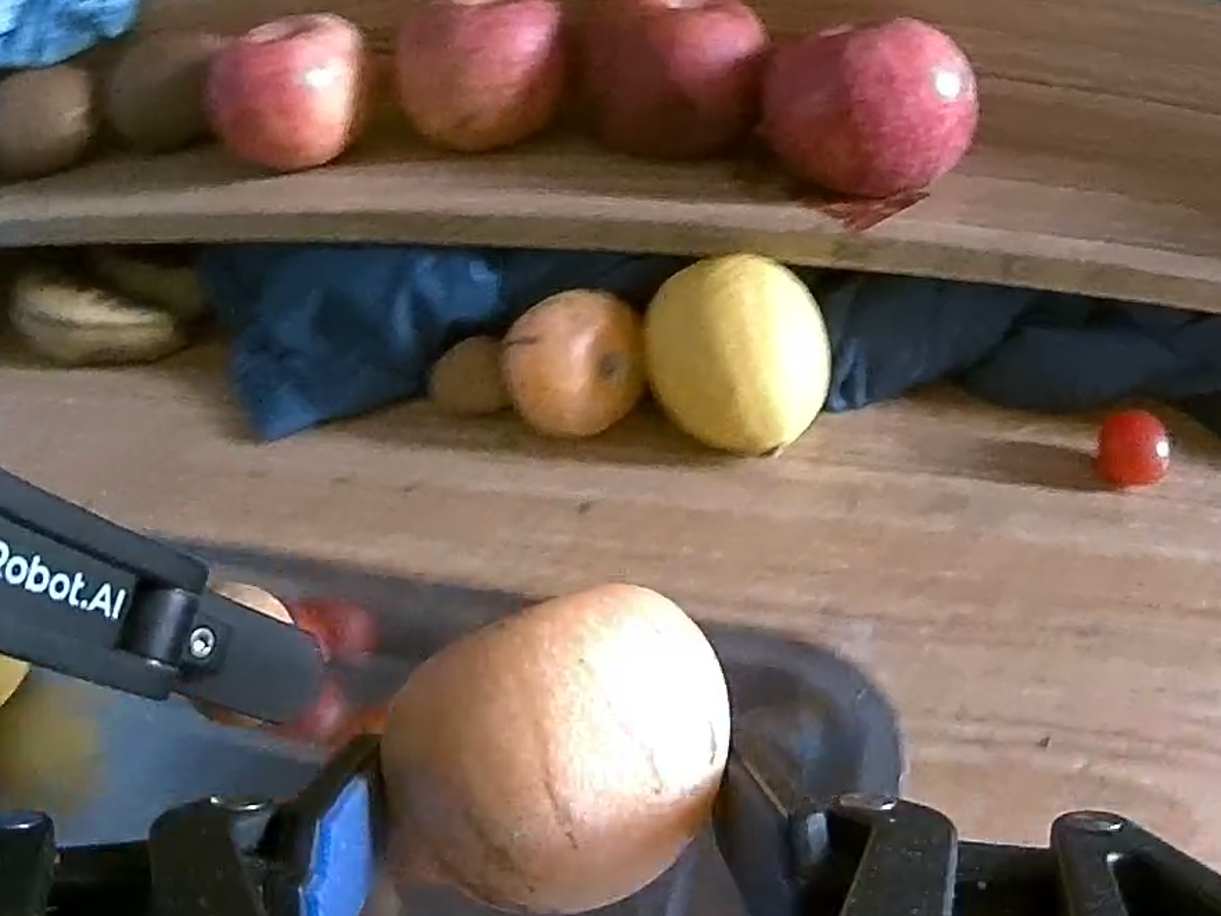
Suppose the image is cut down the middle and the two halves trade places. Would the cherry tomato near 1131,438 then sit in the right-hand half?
No
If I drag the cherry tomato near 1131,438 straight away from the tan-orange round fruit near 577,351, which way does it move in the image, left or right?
Right
